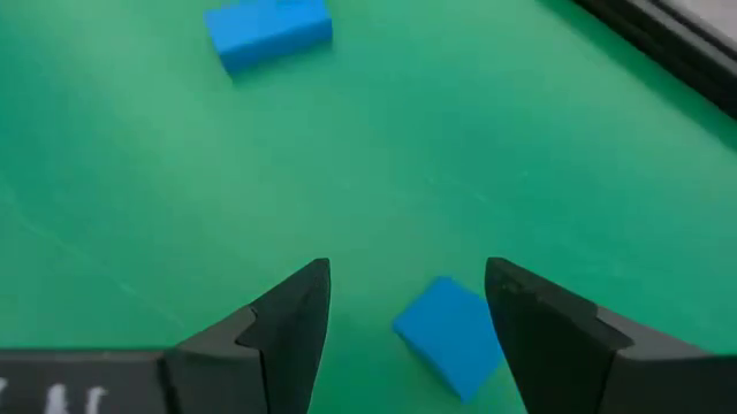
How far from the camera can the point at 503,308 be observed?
0.302 ft

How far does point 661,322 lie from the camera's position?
15.5 centimetres

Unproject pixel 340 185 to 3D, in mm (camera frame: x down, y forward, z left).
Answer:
(-11, 172, 14)

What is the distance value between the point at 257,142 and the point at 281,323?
131 millimetres

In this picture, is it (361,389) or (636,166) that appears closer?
(361,389)

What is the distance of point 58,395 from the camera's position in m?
0.036

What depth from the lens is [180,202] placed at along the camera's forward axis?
0.547ft

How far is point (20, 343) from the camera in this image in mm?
144

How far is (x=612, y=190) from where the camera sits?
17.6cm

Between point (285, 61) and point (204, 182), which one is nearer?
point (204, 182)

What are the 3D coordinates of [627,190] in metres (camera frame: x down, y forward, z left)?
(-0.009, 0.176, -0.123)

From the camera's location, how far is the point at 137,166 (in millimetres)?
172

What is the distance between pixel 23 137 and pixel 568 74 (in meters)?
0.277

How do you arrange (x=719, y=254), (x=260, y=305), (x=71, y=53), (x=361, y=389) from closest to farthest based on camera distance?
(x=260, y=305) → (x=361, y=389) → (x=719, y=254) → (x=71, y=53)

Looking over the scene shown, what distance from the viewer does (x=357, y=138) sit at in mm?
181

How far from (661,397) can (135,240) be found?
17.9 cm

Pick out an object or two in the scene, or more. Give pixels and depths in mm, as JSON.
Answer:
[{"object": "blue block", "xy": [451, 337], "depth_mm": 142}]

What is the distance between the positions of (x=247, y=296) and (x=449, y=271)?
86 millimetres
